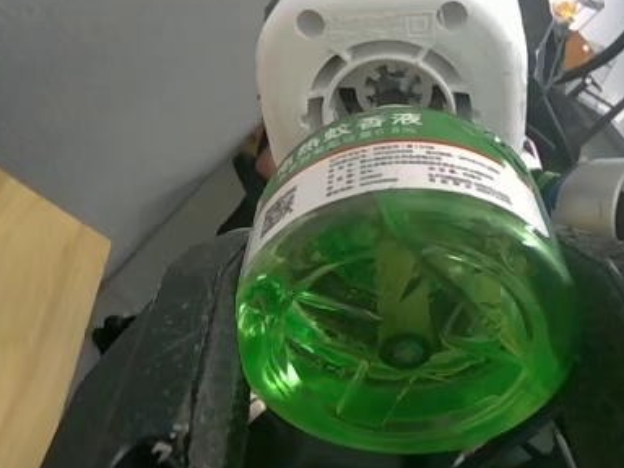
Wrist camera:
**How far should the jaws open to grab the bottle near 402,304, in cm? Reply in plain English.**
For the bottle near 402,304, the width is 4.0 cm.

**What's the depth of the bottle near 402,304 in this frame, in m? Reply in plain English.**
The camera sees the bottle near 402,304 at a depth of 0.080 m.

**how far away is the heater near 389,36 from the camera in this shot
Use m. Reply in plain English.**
From where the picture was taken, the heater near 389,36 is about 0.112 m away.

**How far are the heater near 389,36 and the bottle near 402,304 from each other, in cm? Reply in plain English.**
Between the heater near 389,36 and the bottle near 402,304, the distance is 5.2 cm.

